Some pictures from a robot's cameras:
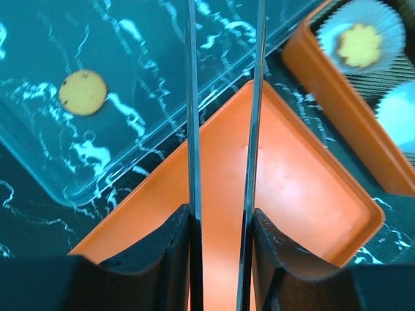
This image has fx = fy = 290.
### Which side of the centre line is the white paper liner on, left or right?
right

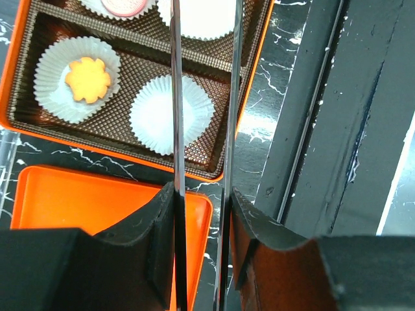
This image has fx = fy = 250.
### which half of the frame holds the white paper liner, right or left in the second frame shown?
left

